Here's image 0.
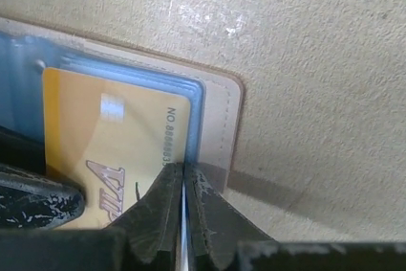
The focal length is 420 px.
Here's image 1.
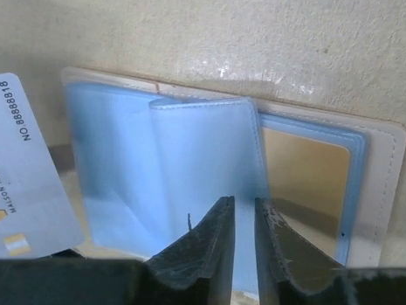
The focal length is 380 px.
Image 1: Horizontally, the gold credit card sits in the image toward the right.
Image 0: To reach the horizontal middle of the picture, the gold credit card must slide right.
